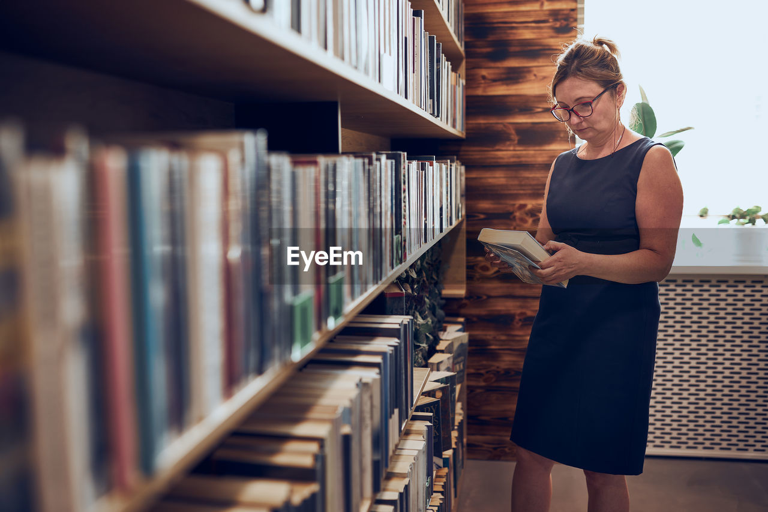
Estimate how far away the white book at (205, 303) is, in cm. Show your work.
Edge pixels: (202, 150), (207, 415)
True size ~ 21.7 cm
Size in pixels = sqrt((207 - 202)**2 + (415 - 150)**2) = 265 px
Focal length ~ 550 px
Depth = focal length * true size / size in pixels = 550 * 21.7 / 265 = 45.0 cm
